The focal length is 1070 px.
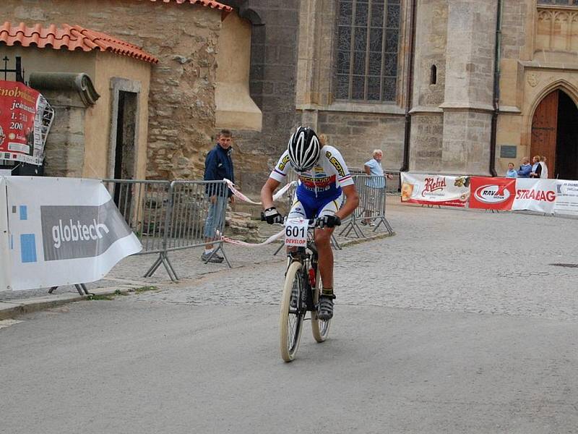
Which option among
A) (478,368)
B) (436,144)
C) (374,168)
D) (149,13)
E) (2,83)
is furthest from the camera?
(436,144)

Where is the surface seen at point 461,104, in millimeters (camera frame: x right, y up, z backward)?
(5871, 3828, -36594)

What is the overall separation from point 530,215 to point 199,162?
13.7 meters

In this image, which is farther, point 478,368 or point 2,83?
point 2,83

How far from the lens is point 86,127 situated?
16.3 m

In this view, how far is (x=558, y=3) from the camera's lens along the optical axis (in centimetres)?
3828

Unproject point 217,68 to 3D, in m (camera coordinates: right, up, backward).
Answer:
(-1.57, 3.27, -23.66)

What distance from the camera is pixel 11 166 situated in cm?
1559

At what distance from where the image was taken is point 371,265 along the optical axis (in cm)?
1492

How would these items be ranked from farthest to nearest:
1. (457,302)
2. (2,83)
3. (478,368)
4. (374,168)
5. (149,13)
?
(374,168) > (149,13) > (2,83) > (457,302) > (478,368)

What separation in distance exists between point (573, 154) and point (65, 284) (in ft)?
106

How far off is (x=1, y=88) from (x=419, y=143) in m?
24.6

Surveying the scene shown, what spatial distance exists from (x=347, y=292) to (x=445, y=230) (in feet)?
37.3

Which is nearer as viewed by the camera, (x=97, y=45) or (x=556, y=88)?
(x=97, y=45)

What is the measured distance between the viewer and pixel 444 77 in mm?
37219

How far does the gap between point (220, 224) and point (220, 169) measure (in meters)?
1.02

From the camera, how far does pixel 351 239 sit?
19.1 meters

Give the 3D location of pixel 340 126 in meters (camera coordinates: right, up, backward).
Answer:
(1.92, 3.37, -39.97)

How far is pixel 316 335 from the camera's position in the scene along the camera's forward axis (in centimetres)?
835

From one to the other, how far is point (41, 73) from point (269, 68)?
342 inches

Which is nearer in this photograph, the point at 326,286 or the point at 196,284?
the point at 326,286

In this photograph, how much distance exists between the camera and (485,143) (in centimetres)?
3700

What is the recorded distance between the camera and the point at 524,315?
10289mm
